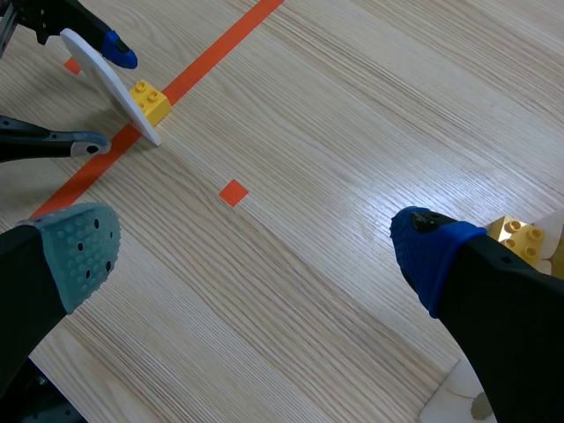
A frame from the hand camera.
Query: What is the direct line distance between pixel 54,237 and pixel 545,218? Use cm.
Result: About 34.2 centimetres.
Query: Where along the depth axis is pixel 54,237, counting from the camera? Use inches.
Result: About 3.3 inches.
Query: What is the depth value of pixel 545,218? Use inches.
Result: About 11.3 inches.
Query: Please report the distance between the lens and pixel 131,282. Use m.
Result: About 0.290 metres.
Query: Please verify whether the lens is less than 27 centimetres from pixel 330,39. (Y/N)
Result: N.
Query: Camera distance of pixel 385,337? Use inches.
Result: About 11.0 inches.
